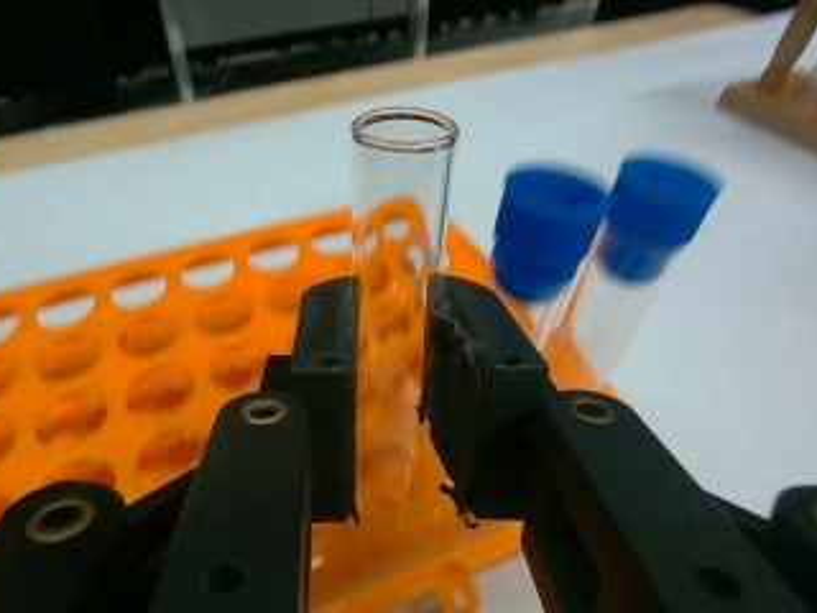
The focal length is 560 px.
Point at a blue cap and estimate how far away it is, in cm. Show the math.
Location: (555, 203)
Edge pixels: (496, 222), (590, 244)
Span in the image = sqrt((590 - 496)^2 + (244 - 222)^2) = 97 px
Physical span: about 1.5 cm
Depth = focal length * physical span / span in the image = 560 * 1.5 / 97 = 8.7 cm
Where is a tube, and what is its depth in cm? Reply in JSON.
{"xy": [397, 292], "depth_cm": 7.9}
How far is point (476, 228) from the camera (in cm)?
27.8
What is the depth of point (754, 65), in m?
0.42
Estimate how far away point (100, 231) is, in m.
0.28
